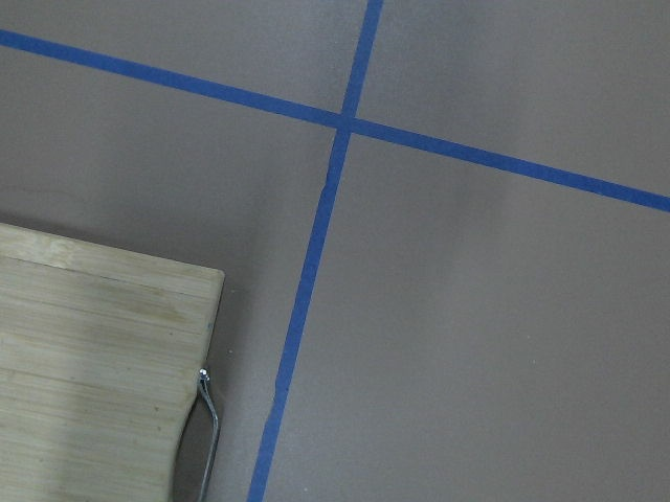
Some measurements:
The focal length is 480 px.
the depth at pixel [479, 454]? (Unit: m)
0.336m
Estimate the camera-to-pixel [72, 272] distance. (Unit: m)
0.302m
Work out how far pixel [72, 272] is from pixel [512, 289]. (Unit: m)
0.291m
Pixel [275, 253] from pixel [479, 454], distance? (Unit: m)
0.199m
